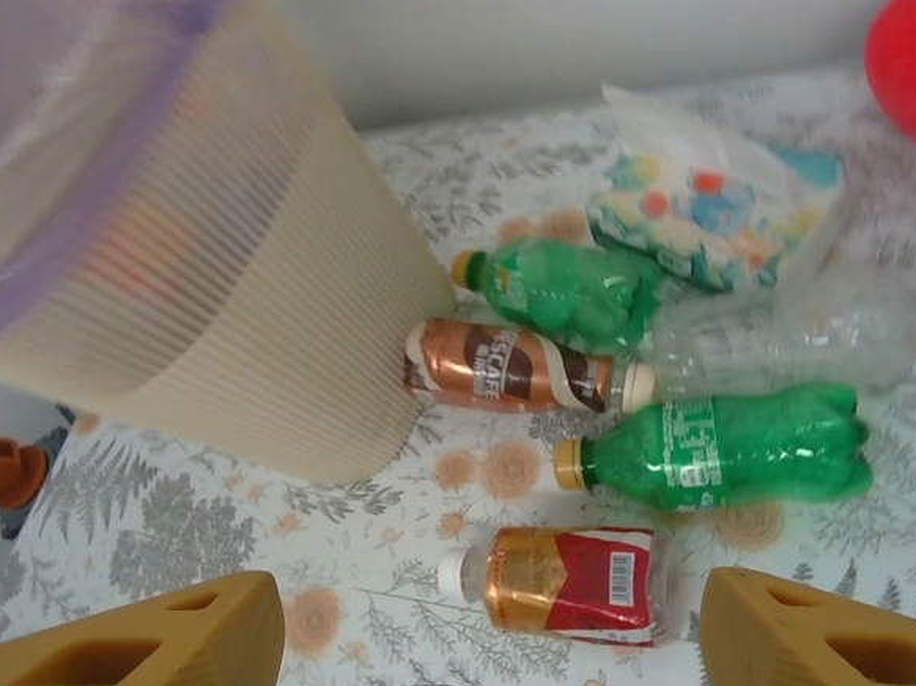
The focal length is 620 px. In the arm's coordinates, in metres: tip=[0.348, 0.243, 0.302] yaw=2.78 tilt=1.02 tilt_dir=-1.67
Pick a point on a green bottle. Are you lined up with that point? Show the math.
Green bottle: pixel (718, 452)
Where the gripper would land if lowered straight down: (705, 684)
Error right in the image ≈ 0.029 m
Error up in the image ≈ 0.101 m
Image right, in the arm's axes = (cos(yaw), sin(yaw)) = (cos(2.78), sin(2.78)) = (-0.935, 0.354)
Image up, in the arm's axes = (-sin(yaw), cos(yaw)) = (-0.354, -0.935)
Move = error right × image right + error up × image up = 0.029 × (-0.935, 0.354) + 0.101 × (-0.354, -0.935) = (-0.063, -0.084) m
Target = tip + move = (0.348, 0.243) + (-0.063, -0.084) = (0.285, 0.159) m
Distance to move = √((-0.063)² + (-0.084)²) = 0.105 m
Lined up (within 0.02 m)? 0.105 ≥ 0.02, so no
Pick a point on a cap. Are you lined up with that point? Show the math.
Cap: pixel (568, 471)
Where the gripper would land if lowered straight down: (705, 684)
Error right in the image ≈ -0.052 m
Error up in the image ≈ 0.109 m
Image right, in the arm's axes = (cos(yaw), sin(yaw)) = (cos(2.78), sin(2.78)) = (-0.935, 0.354)
Image up, in the arm's axes = (-sin(yaw), cos(yaw)) = (-0.354, -0.935)
Move = error right × image right + error up × image up = -0.052 × (-0.935, 0.354) + 0.109 × (-0.354, -0.935) = (0.010, -0.120) m
Target = tip + move = (0.348, 0.243) + (0.010, -0.120) = (0.358, 0.123) m
Distance to move = √(0.010² + (-0.120)²) = 0.120 m
Lined up (within 0.02 m)? 0.120 ≥ 0.02, so no
